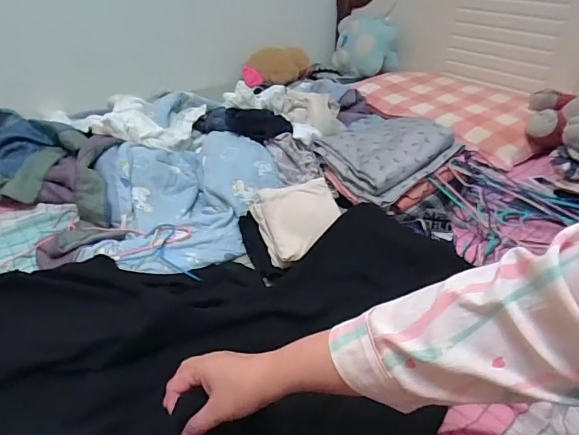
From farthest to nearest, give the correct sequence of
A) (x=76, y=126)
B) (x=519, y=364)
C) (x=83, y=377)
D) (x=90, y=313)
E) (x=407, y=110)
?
(x=407, y=110) → (x=76, y=126) → (x=90, y=313) → (x=83, y=377) → (x=519, y=364)

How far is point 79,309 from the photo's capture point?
66.5 centimetres

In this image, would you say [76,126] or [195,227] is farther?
[76,126]

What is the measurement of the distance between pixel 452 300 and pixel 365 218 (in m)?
0.522

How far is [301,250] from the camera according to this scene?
2.588ft

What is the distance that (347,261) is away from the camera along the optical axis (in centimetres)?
78.7

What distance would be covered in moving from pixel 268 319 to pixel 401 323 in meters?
0.313

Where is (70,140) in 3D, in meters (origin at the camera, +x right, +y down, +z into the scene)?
(-0.507, -0.178, 1.017)

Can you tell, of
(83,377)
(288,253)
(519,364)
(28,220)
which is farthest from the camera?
(28,220)

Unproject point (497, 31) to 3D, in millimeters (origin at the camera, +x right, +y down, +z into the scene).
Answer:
(697, -623, 1458)

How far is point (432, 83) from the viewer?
5.030 feet

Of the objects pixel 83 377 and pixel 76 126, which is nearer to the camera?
pixel 83 377

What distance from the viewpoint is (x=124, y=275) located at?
729 mm

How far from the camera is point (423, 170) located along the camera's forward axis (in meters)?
0.937

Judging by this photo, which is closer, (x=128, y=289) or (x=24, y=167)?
(x=128, y=289)

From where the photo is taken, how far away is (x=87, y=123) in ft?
3.595

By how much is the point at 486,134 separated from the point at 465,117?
128 mm

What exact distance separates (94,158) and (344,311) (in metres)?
0.594

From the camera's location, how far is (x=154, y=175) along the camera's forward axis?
3.145 feet

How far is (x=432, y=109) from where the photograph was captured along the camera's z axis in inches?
55.39

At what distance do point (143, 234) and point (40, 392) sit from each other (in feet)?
1.123

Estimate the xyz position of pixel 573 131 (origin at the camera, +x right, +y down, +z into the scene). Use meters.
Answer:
(0.684, -0.207, 1.045)

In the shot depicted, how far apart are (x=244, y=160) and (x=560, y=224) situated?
68.3 centimetres
